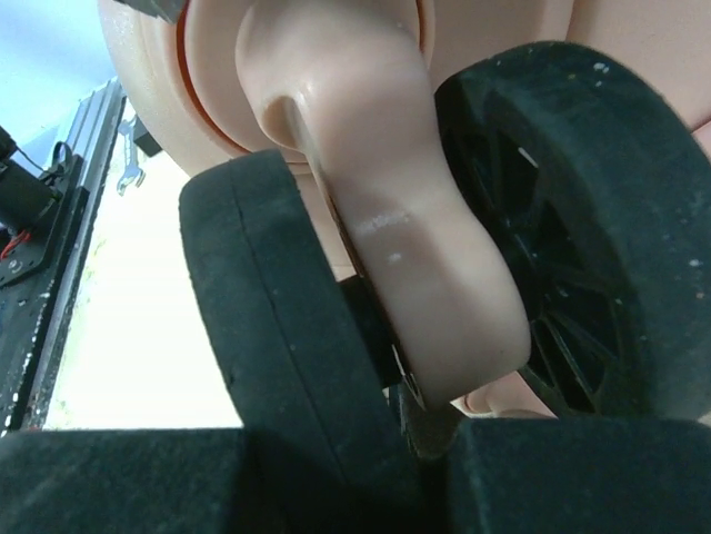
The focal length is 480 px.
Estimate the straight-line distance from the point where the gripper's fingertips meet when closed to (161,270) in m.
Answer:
0.314

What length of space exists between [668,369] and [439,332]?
0.027 metres

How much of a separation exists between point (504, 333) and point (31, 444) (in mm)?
53

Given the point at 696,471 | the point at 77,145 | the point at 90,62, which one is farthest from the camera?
the point at 90,62

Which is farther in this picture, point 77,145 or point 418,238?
point 77,145

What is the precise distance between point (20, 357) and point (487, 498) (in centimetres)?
50.0

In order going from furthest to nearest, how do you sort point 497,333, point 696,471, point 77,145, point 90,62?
point 90,62
point 77,145
point 497,333
point 696,471

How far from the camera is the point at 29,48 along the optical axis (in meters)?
0.711

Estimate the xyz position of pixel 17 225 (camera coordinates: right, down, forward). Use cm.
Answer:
(-37.0, -4.5, 53.7)

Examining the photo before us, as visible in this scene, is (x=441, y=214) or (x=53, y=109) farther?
(x=53, y=109)

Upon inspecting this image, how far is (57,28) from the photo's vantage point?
2.282ft

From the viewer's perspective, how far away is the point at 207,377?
1.047 ft

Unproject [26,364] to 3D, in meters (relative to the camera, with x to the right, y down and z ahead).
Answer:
(-0.281, 0.083, 0.417)

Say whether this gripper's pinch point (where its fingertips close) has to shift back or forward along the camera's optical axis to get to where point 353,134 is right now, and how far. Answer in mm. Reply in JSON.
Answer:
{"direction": "back", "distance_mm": 80}

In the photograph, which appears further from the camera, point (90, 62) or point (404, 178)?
point (90, 62)

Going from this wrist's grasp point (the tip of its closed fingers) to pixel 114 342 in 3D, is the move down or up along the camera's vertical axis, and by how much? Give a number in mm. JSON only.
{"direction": "down", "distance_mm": 31}

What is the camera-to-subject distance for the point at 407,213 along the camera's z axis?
0.067 meters

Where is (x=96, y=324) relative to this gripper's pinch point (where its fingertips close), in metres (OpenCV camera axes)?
(-0.222, 0.020, 0.264)

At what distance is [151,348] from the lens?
36.1 centimetres

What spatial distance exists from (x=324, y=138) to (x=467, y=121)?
0.021 meters

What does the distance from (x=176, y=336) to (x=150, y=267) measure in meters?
0.096

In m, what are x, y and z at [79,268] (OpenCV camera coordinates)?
(-0.272, 0.002, 0.483)

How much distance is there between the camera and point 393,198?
0.221 ft

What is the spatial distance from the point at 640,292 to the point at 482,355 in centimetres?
2.2

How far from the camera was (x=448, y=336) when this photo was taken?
65 mm

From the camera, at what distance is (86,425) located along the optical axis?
1.131 feet

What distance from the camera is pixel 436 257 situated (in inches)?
2.58
